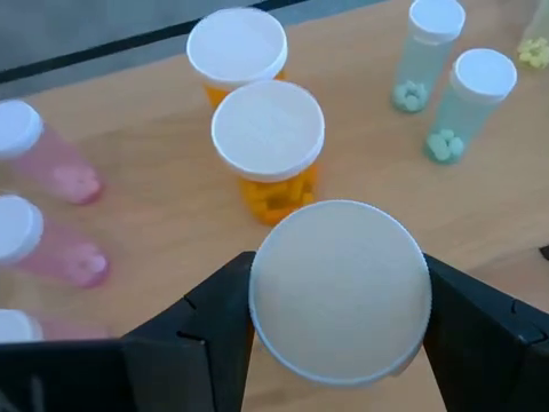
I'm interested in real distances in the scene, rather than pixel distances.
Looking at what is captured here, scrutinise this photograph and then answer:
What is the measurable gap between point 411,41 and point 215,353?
0.580ft

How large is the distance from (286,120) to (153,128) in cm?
12.0

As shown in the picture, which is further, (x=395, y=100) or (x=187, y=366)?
(x=395, y=100)

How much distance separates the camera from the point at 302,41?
25.6cm

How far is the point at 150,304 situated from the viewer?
0.637 feet

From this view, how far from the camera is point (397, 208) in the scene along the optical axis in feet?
0.66

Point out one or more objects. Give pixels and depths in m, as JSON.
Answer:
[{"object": "shelf", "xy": [161, 212], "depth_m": 0.215}, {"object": "orange bottle", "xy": [340, 290], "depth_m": 0.090}]

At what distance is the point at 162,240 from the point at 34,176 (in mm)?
69

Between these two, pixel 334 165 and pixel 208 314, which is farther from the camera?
pixel 334 165

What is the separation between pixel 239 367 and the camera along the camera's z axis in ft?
0.29

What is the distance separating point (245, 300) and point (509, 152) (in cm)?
19.5

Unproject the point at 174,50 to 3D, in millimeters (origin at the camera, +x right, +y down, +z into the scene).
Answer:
(-439, -684, 1672)

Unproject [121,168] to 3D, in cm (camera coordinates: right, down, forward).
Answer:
(-9.2, -2.2, 23.0)

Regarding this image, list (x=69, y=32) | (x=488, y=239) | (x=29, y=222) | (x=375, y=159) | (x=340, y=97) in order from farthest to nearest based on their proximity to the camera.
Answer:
1. (x=69, y=32)
2. (x=340, y=97)
3. (x=375, y=159)
4. (x=488, y=239)
5. (x=29, y=222)

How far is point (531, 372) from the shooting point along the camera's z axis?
5.4 cm

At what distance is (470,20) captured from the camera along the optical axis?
0.25 meters

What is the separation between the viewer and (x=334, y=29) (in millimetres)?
258

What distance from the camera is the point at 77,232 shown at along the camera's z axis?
21.2 cm
